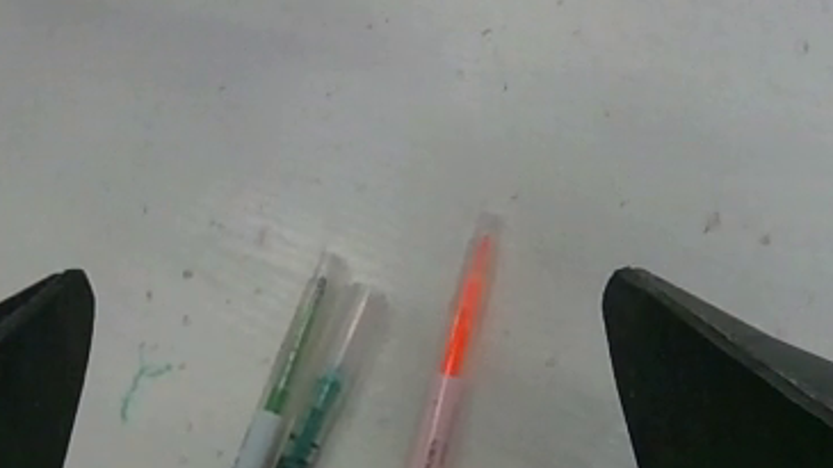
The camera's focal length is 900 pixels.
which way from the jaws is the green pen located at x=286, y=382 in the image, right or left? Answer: left
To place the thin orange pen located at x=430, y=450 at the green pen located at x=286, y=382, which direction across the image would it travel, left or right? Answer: left
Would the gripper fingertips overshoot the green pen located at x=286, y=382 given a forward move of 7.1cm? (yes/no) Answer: yes
